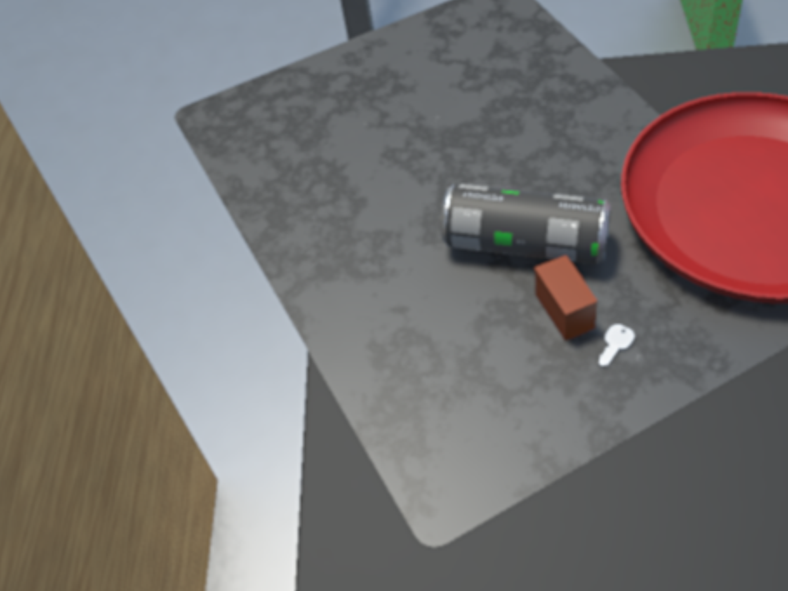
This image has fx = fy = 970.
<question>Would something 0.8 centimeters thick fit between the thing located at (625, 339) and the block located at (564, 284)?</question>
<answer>yes</answer>
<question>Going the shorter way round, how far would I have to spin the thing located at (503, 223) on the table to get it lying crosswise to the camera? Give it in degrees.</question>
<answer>approx. 14 deg</answer>
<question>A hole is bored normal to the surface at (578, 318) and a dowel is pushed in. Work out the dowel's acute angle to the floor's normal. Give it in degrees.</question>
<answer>approx. 89 deg</answer>
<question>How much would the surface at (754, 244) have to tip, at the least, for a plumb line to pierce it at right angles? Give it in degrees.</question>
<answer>approx. 0 deg</answer>
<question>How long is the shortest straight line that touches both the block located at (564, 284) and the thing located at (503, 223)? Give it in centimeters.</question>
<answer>approx. 1.0 centimeters</answer>
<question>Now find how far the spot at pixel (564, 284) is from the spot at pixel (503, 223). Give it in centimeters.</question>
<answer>approx. 7.3 centimeters</answer>
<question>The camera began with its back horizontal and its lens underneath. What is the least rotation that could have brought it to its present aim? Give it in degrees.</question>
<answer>approx. 38 deg</answer>
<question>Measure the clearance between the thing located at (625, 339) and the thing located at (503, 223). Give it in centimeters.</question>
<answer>approx. 5.5 centimeters</answer>
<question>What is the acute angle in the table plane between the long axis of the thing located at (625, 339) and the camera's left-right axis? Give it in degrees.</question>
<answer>approx. 53 deg</answer>
